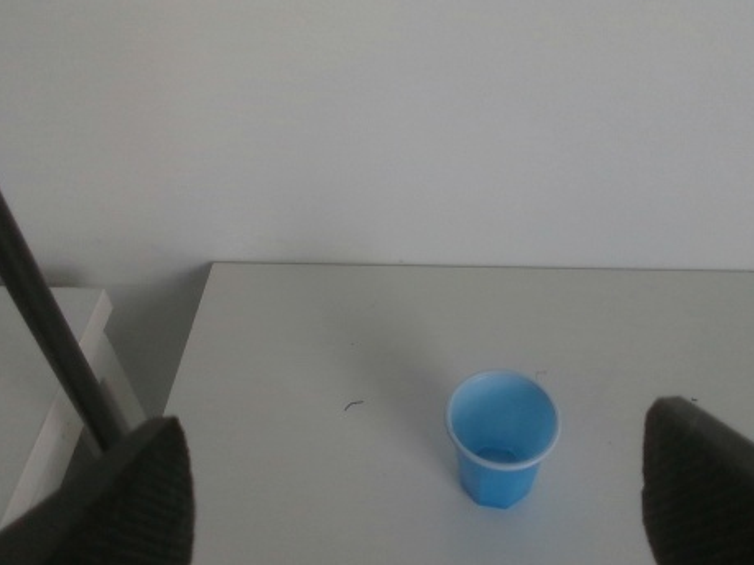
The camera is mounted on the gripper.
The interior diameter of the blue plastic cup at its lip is 0.061 meters.
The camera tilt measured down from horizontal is 46 deg.
